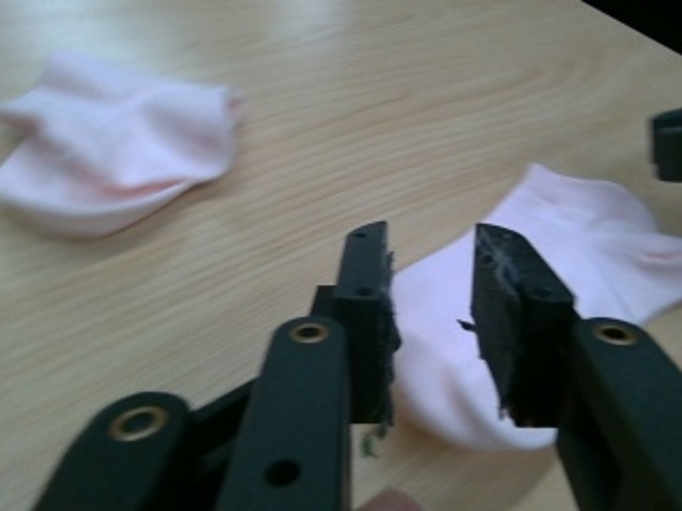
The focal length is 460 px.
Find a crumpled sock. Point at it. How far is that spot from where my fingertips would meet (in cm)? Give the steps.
Where the fingertips would meet: at (427, 263), depth ≈ 11.2 cm
Crumpled sock: at (105, 137), depth ≈ 17.9 cm
Ahead = object depth - fingertip depth = 17.9 - 11.2 = 6.7 cm
Right of the fingertips ≈ -11.9 cm
Down from the fingertips ≈ -4.8 cm
Total distance = √(ahead² + right² + down²) = √(6.7² + (-11.9)² + (-4.8)²) = 14.5 cm
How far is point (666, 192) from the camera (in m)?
0.27
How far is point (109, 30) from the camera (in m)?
0.26
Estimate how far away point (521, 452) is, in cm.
14.8
